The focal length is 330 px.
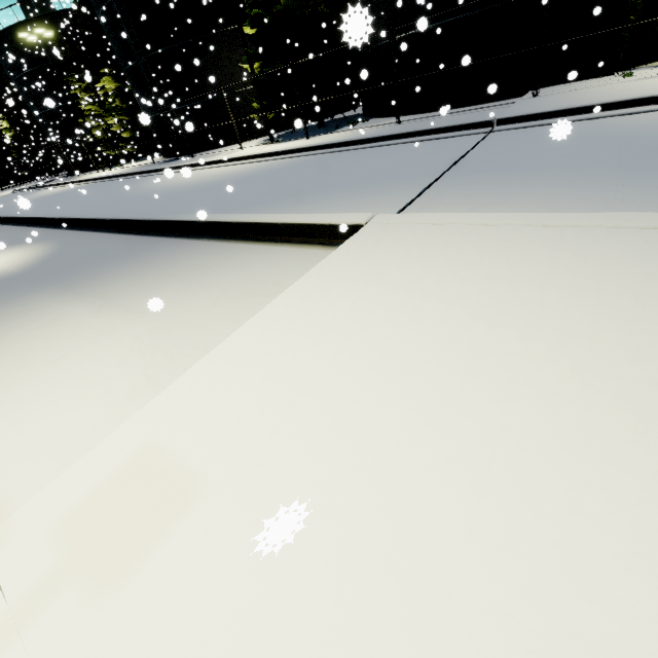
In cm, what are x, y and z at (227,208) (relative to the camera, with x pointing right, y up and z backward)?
(-277, 330, -900)

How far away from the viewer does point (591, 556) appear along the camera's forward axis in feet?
4.47

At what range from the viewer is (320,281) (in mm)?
3836

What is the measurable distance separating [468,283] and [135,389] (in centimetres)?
350

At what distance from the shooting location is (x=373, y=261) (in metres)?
3.94

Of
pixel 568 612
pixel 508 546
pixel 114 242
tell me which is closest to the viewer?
pixel 568 612

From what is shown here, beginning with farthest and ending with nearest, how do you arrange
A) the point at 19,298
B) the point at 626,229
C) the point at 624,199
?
the point at 19,298 → the point at 624,199 → the point at 626,229

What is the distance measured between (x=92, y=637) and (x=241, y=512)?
0.79 m

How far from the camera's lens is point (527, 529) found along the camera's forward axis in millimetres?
1485

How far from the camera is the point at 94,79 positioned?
32.1 meters

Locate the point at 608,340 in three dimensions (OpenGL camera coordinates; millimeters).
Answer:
(1909, -81, -2250)

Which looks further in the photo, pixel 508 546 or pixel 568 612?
pixel 508 546

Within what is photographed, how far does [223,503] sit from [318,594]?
74cm

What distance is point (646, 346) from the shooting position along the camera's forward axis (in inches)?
84.2

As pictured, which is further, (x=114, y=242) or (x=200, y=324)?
(x=114, y=242)

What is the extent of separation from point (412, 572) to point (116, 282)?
285 inches

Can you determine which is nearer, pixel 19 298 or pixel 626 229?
pixel 626 229

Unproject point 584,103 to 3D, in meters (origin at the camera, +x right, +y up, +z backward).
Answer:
(6.59, 5.82, -8.48)

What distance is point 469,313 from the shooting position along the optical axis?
280 cm

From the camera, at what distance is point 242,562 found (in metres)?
1.62

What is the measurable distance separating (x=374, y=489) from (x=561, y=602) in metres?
0.85

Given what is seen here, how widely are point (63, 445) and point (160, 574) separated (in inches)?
71.8

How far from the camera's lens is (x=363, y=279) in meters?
3.64
